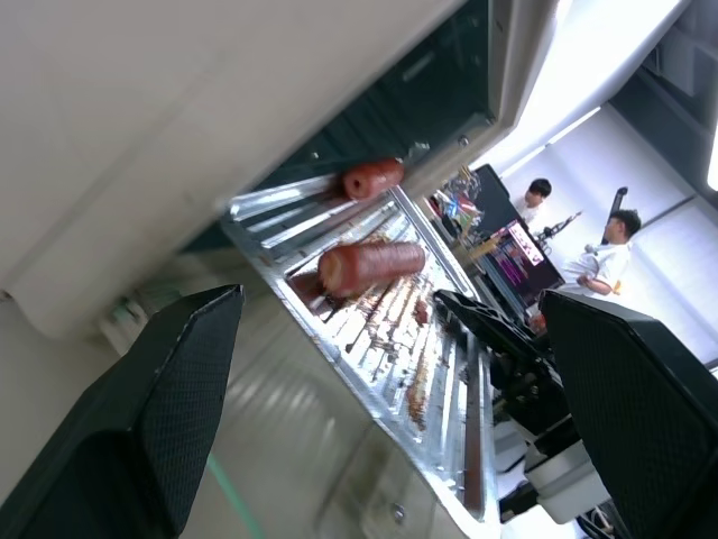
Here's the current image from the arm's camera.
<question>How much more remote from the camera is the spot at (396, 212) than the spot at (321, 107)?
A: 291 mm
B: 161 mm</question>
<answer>A: 291 mm</answer>
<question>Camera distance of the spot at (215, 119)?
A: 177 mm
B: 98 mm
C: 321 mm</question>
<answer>B: 98 mm</answer>
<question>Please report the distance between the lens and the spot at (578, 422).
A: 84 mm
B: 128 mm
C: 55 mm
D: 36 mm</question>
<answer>A: 84 mm</answer>
